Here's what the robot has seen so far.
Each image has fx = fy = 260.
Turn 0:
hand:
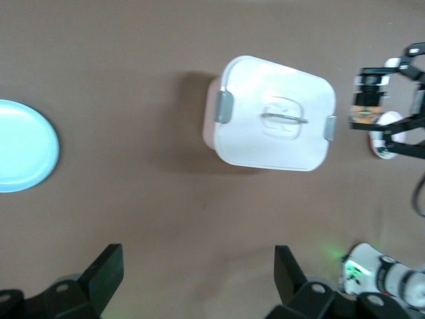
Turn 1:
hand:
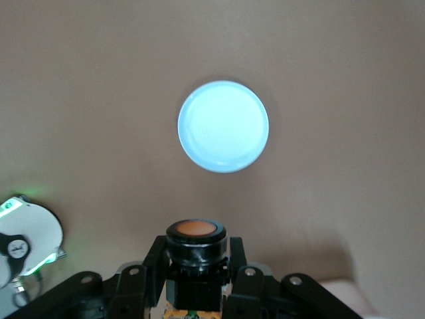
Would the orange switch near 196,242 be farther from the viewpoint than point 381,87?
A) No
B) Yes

A)

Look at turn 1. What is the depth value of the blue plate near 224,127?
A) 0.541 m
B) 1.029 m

A)

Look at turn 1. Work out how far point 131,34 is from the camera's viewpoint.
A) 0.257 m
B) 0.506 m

B)

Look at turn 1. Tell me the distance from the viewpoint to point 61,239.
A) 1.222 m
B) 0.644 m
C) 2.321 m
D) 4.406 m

B)

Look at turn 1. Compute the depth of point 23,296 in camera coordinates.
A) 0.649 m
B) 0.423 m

A)

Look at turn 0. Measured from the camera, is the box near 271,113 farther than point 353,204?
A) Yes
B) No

B)

